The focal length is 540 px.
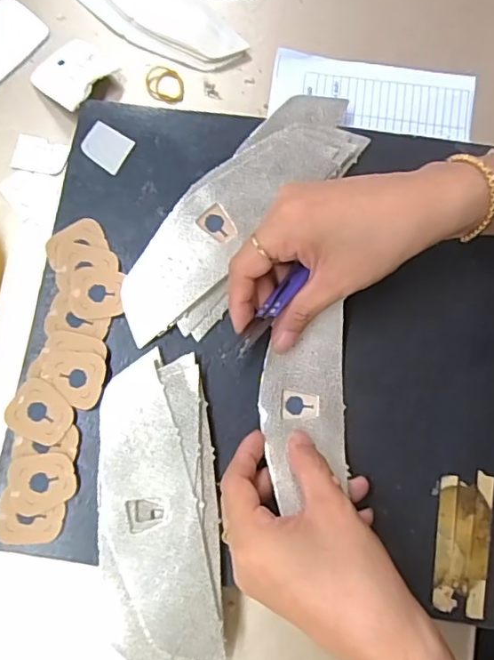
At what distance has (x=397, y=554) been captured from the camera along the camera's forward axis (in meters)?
0.319

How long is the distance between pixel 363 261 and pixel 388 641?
0.182m

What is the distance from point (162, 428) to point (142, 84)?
0.849 feet

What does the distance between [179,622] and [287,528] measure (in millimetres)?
91

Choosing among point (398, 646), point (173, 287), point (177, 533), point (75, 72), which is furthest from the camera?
point (75, 72)

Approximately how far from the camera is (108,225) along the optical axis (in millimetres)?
356

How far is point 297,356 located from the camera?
1.103 feet

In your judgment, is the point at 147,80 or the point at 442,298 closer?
the point at 442,298

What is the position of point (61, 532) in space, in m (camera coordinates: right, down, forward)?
(-0.109, 0.119, 0.314)

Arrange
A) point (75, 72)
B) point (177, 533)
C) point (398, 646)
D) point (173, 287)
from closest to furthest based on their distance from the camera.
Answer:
point (398, 646), point (177, 533), point (173, 287), point (75, 72)

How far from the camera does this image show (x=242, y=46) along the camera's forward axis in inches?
16.18

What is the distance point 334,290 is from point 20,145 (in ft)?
0.842

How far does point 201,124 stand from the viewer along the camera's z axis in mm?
377

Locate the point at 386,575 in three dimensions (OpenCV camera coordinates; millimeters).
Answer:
(65, 115, 252)

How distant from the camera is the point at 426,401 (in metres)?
0.344

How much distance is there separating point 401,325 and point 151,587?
219mm

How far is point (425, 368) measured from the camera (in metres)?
0.349

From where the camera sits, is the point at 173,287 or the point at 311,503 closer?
the point at 311,503

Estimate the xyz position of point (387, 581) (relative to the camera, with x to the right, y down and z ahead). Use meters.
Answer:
(0.065, 0.117, 0.250)

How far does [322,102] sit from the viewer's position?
386 mm

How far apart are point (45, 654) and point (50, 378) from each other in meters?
0.165

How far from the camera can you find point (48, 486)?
1.038ft

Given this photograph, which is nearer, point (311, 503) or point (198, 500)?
point (311, 503)
